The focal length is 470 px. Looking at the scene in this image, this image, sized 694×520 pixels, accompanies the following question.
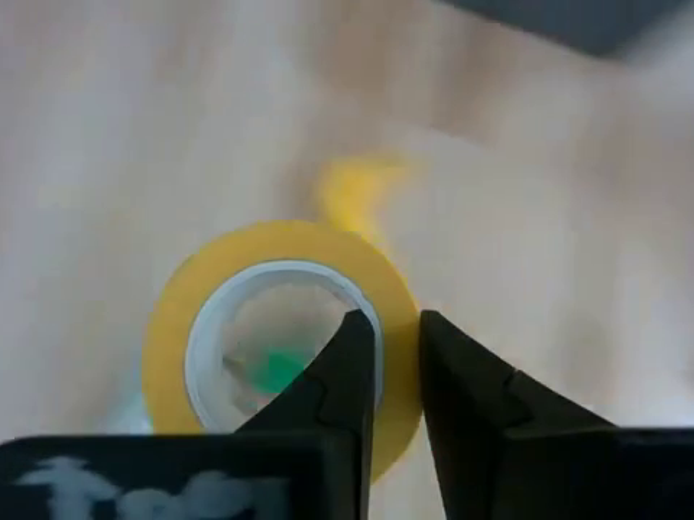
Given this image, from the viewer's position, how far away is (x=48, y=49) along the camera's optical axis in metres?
0.19

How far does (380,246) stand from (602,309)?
10.4 cm

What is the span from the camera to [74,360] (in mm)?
169

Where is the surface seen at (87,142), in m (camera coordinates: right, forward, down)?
(-0.100, 0.183, -0.045)

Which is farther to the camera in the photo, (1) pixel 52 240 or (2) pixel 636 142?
(2) pixel 636 142

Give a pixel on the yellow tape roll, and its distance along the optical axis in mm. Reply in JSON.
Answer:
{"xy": [174, 354], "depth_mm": 117}

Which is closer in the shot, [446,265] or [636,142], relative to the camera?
[446,265]

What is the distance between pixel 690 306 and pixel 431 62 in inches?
6.48

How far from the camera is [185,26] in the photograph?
7.78 inches

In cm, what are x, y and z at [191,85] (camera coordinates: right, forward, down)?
(-6.3, 19.4, -7.1)

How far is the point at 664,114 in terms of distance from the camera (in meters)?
0.23

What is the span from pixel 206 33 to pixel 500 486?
20.1 centimetres

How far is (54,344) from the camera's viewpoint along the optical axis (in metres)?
0.17

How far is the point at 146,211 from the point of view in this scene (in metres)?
0.18

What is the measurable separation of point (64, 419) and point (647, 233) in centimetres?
25.3

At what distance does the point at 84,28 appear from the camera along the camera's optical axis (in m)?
0.19

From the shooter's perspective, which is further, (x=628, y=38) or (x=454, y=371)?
(x=628, y=38)

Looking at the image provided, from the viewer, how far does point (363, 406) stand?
68mm
